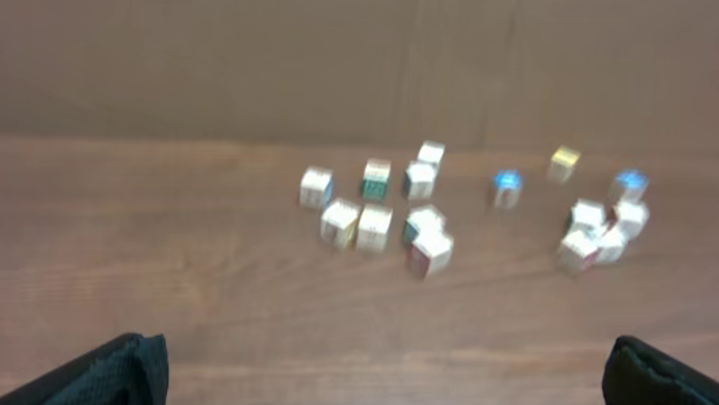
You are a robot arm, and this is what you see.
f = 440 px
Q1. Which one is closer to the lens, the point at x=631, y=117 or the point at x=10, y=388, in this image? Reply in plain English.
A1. the point at x=10, y=388

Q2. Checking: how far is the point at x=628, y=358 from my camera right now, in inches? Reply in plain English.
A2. 3.3 inches.

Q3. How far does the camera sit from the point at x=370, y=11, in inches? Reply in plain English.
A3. Estimated at 21.6 inches.

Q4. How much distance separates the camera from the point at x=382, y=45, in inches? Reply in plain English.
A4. Estimated at 22.7 inches.

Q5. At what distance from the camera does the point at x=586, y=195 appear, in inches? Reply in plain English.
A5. About 24.1 inches from the camera.

